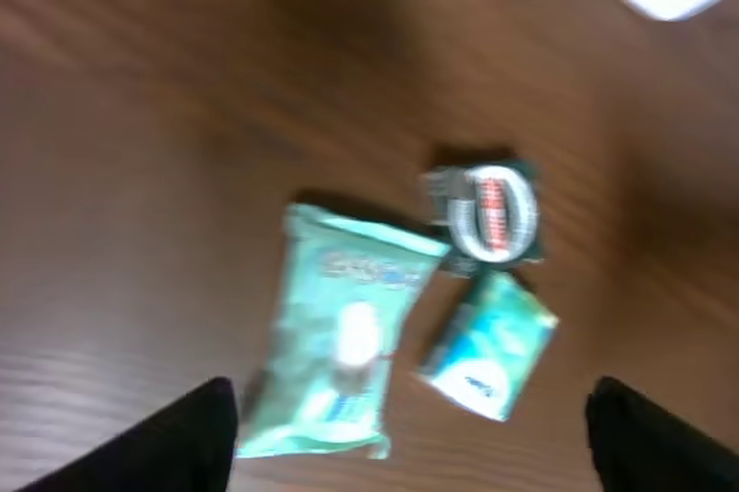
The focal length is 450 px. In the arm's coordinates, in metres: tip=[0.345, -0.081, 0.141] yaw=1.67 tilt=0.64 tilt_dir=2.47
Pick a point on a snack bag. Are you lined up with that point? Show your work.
Snack bag: at (485, 356)
Spot straight below the gripper: (271, 307)
Gap right in the image ≈ 0.112 m
Gap up in the image ≈ -0.029 m
Image right, in the arm's axes = (cos(yaw), sin(yaw)) = (cos(1.67), sin(1.67)) = (-0.099, 0.995)
Image up, in the arm's axes = (-sin(yaw), cos(yaw)) = (-0.995, -0.099)
Move = gap right × image right + gap up × image up = 0.112 × (-0.099, 0.995) + (-0.029) × (-0.995, -0.099) = (0.018, 0.114) m
New position = tip + move = (0.345, -0.081) + (0.018, 0.114) = (0.363, 0.033) m
Length of the move = √(0.018² + 0.114²) = 0.115 m
Lined up (within 0.02 m)? 0.115 ≥ 0.02, so no
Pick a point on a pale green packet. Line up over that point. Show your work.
Pale green packet: at (360, 264)
Spot straight below the gripper: (271, 307)
Gap right in the image ≈ 0.038 m
Gap up in the image ≈ 0.023 m
Image right, in the arm's axes = (cos(yaw), sin(yaw)) = (cos(1.67), sin(1.67)) = (-0.099, 0.995)
Image up, in the arm's axes = (-sin(yaw), cos(yaw)) = (-0.995, -0.099)
Move = gap right × image right + gap up × image up = 0.038 × (-0.099, 0.995) + 0.023 × (-0.995, -0.099) = (-0.027, 0.036) m
New position = tip + move = (0.345, -0.081) + (-0.027, 0.036) = (0.318, -0.045) m
Length of the move = √((-0.027)² + 0.036²) = 0.045 m
Lined up before moving (within 0.02 m)? 0.045 ≥ 0.02, so no
